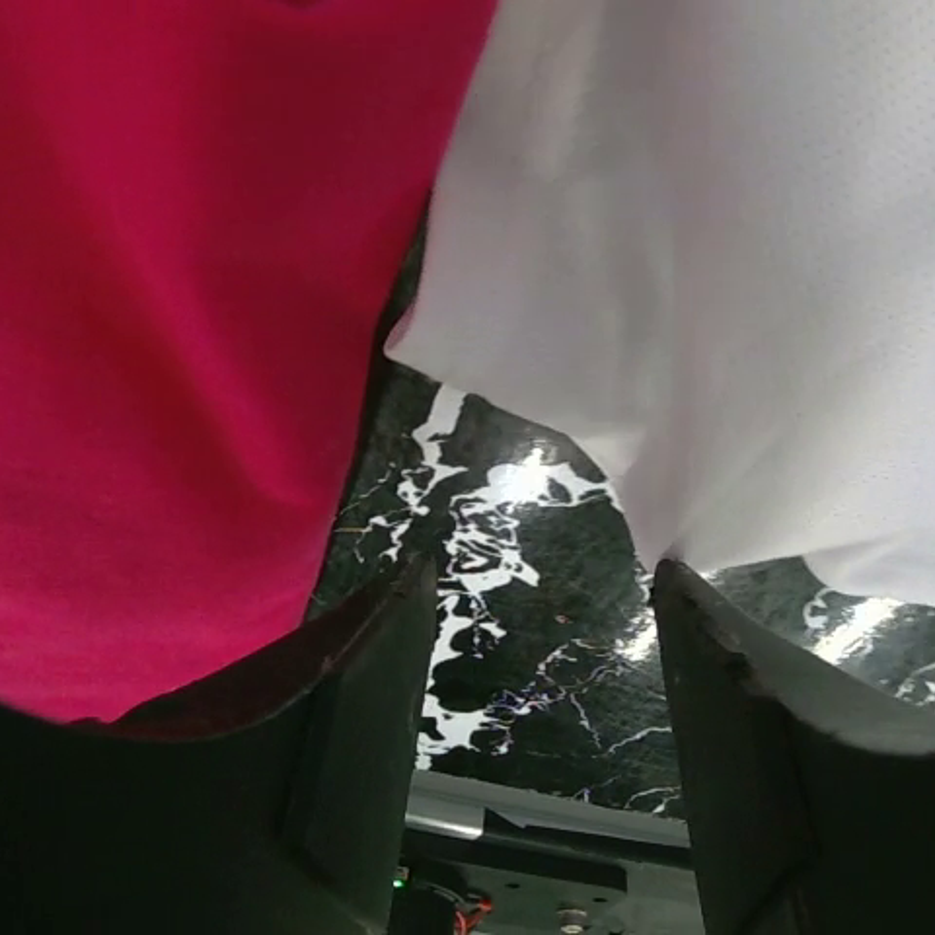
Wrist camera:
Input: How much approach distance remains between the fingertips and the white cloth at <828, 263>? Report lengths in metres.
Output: 0.03 metres.
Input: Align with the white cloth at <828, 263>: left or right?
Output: Right.
